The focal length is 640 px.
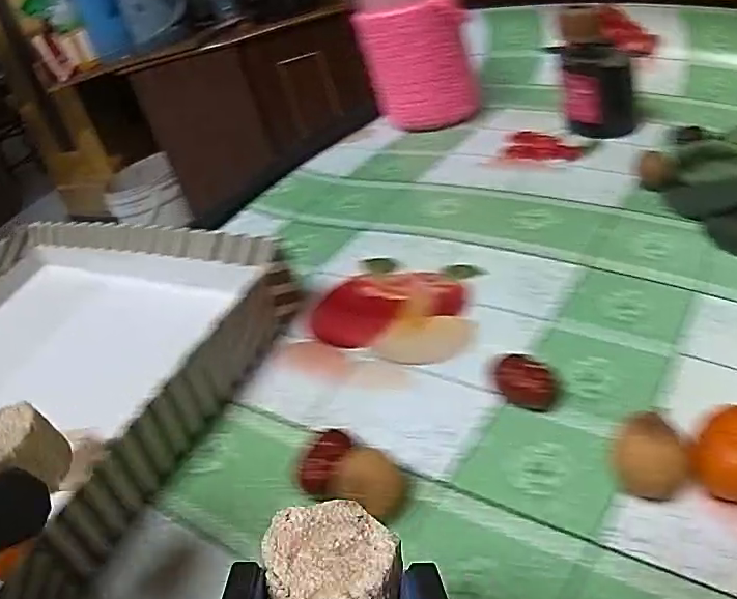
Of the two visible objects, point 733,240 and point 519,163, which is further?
point 519,163

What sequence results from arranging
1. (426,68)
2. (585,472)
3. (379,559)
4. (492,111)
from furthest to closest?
1. (492,111)
2. (426,68)
3. (585,472)
4. (379,559)

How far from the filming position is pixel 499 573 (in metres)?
0.181

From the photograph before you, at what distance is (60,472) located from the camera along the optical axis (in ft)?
0.501

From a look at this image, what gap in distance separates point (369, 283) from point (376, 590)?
0.231 meters

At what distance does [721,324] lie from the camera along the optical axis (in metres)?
0.246

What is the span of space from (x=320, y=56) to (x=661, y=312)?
4.372ft

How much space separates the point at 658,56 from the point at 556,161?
200 millimetres

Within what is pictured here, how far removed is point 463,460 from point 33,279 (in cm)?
33.2

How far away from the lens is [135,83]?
1.597 meters

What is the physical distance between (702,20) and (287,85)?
1.142m

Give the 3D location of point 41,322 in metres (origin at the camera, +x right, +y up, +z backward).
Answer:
(-0.201, -0.008, -0.360)

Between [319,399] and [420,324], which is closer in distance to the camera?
[319,399]

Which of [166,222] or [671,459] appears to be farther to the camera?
[166,222]

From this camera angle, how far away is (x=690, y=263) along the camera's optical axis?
0.285 metres

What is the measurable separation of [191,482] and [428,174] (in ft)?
0.864

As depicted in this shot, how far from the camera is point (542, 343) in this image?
263mm

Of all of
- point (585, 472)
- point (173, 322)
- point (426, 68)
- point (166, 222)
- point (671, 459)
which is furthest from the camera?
point (166, 222)

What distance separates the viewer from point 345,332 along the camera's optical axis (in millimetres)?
302

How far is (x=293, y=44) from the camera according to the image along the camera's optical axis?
141.2cm

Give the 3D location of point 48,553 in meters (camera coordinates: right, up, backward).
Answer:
(-0.111, -0.085, -0.188)

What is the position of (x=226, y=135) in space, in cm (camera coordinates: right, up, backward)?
(-35.1, 42.8, -157.1)

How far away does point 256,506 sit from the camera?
225 mm
